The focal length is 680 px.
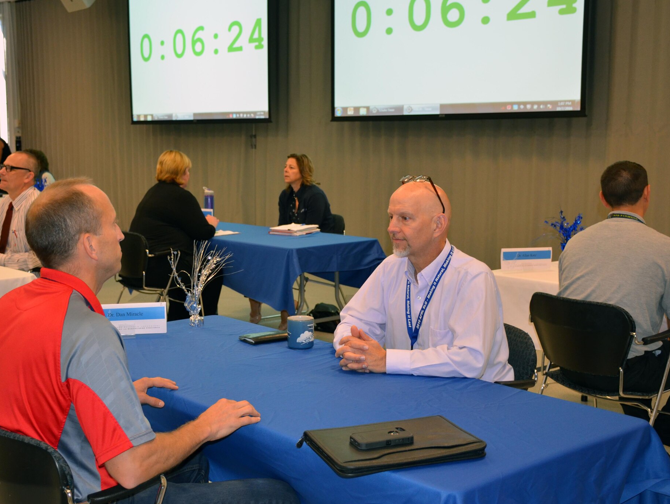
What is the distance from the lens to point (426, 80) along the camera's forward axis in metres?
5.57

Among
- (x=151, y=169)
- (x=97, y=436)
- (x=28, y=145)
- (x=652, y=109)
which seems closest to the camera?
(x=97, y=436)

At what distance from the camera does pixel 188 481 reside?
70.6 inches

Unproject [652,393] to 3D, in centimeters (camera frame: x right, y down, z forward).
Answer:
(122, 54, 261)

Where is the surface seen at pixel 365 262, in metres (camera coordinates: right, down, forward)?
(0.21, 0.07, 4.65)

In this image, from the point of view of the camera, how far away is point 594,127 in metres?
4.91

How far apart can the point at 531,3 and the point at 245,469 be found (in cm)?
427

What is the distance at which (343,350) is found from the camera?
1887 mm

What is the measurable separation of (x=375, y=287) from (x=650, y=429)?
39.0 inches

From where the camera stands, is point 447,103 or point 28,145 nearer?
point 447,103

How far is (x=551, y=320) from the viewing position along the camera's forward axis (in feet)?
8.72

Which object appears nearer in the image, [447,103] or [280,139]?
[447,103]

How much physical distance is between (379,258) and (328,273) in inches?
22.5

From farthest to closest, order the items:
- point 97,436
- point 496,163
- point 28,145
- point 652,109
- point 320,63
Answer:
point 28,145 > point 320,63 > point 496,163 > point 652,109 > point 97,436

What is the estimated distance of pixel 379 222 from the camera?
6.44 m

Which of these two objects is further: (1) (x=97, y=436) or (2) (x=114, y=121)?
(2) (x=114, y=121)

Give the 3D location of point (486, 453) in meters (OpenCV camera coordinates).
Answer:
(0.29, 0.39, 1.32)

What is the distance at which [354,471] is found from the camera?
1.23 metres

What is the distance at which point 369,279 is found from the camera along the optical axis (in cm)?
229

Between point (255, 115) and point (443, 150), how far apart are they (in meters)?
2.15

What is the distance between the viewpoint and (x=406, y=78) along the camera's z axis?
18.7ft

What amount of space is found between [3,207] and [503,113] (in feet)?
11.6

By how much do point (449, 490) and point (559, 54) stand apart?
4.29 m
